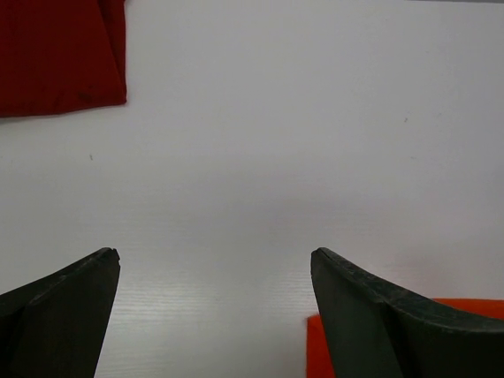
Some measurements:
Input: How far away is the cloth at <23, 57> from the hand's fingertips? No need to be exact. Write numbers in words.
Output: Thirty-six centimetres.
